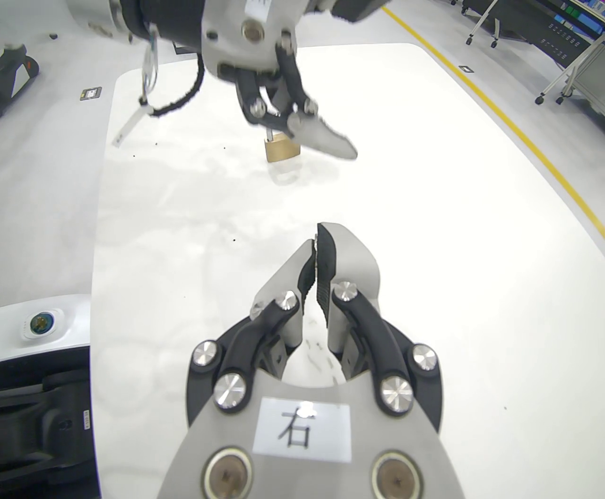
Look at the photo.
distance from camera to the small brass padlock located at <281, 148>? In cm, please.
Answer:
27.8 centimetres
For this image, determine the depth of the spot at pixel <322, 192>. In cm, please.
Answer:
27.4 centimetres
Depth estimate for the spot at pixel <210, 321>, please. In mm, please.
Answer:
203 millimetres
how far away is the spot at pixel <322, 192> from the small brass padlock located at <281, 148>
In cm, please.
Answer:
7.5 centimetres
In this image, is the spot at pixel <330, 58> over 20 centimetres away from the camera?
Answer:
Yes
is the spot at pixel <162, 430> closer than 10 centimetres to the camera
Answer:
No
